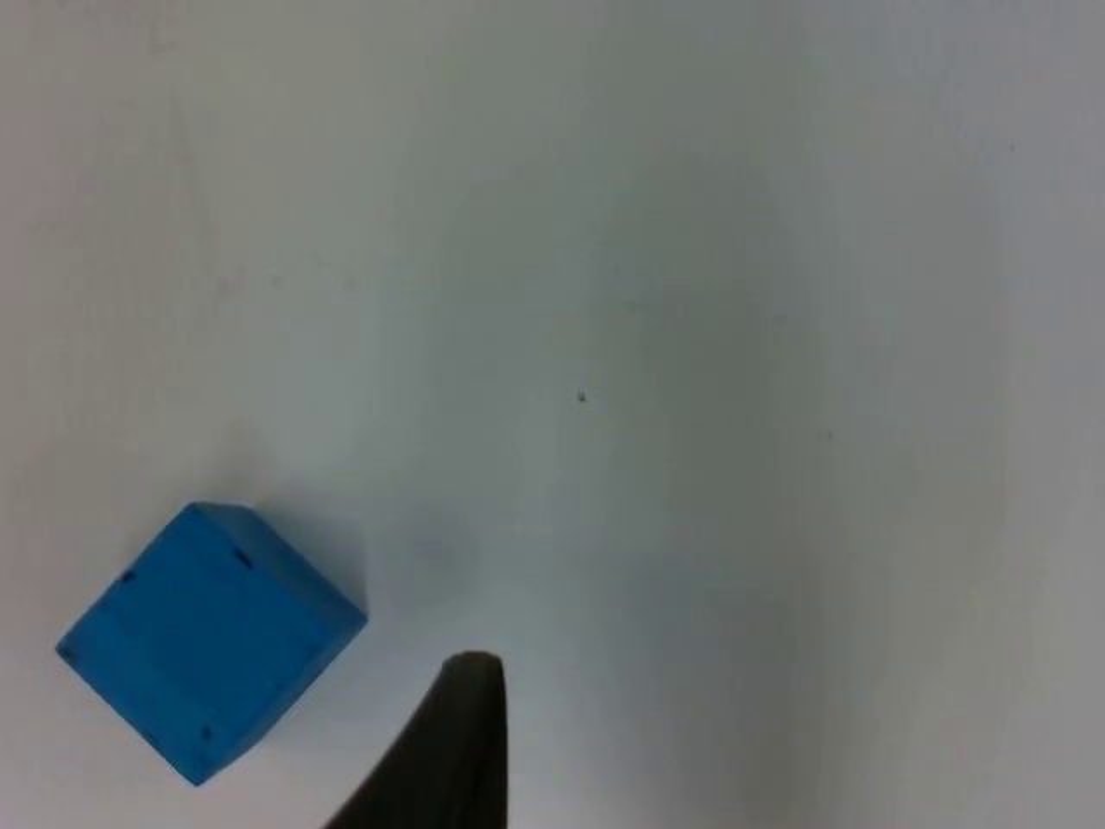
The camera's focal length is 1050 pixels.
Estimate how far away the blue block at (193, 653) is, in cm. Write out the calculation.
Actual size ≈ 6.2 cm
Opposite edges: (129, 723), (292, 547)
Size in the image = √((292 - 129)² + (723 - 547)²) = 240 px
Depth = focal length × actual size / size in the image = 1050 × 6.2 / 240 = 27.1 cm
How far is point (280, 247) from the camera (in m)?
0.318
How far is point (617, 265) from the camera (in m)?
0.316
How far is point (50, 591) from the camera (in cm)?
30.8
